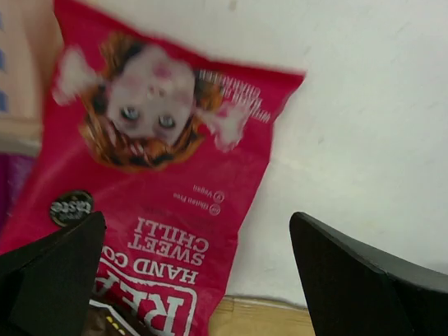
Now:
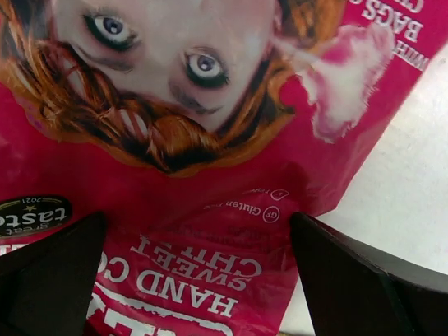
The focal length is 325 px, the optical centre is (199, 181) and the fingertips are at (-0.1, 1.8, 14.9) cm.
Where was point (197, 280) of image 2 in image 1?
[172, 258]
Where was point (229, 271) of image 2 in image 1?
[190, 246]
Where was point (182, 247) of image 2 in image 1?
[162, 232]
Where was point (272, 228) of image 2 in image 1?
[214, 218]
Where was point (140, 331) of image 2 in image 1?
[138, 296]
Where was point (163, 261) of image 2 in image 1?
[150, 246]
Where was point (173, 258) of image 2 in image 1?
[157, 242]
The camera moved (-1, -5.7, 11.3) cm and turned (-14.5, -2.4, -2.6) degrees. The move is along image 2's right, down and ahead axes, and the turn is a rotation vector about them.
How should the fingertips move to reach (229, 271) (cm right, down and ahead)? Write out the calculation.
In image 1: (190, 246)
Lens distortion: small
With the camera's turn undone = (190, 246) rotated by (14.5, 2.4, 2.6) degrees = (203, 163)
Parallax in y = 163 − 271 = -108 px
Pixels from centre = 163 − 181 = -18 px
Depth = (focal length × move down − pixels from centre × move ahead) ÷ parallax = (325 × (-5.7) − (-18) × 11.3) ÷ (-108) = (-1852.5 − (-203.4)) ÷ (-108) = -1649.1 ÷ (-108) = 15.3 cm
Right of the camera = (x − centre x) × depth ÷ focal length = (229 − 199) × 15.3 ÷ 325 = 1.4 cm
Down from the camera = (y − centre y) × depth ÷ focal length = (271 − 181) × 15.3 ÷ 325 = 4.2 cm
Offset = (right, down, depth) − fingertips = (1.4, 4.2, 15.3) − (-0.1, 1.8, 14.9) = (1.5, 2.4, 0.4) cm
Between the fingers? no
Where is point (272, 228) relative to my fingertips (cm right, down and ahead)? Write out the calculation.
In image 1: (214, 218)
Lens distortion: small
With the camera's turn undone = (214, 218) rotated by (14.5, 2.4, 2.6) degrees = (228, 136)
Parallax in y = 136 − 228 = -92 px
Pixels from centre = 136 − 181 = -45 px
Depth = (focal length × move down − pixels from centre × move ahead) ÷ parallax = (325 × (-5.7) − (-45) × 11.3) ÷ (-92) = (-1852.5 − (-508.5)) ÷ (-92) = -1344 ÷ (-92) = 14.6 cm
Right of the camera = (x − centre x) × depth ÷ focal length = (272 − 199) × 14.6 ÷ 325 = 3.3 cm
Down from the camera = (y − centre y) × depth ÷ focal length = (228 − 181) × 14.6 ÷ 325 = 2.1 cm
Offset = (right, down, depth) − fingertips = (3.3, 2.1, 14.6) − (-0.1, 1.8, 14.9) = (3.4, 0.3, -0.3) cm
Between the fingers? maybe
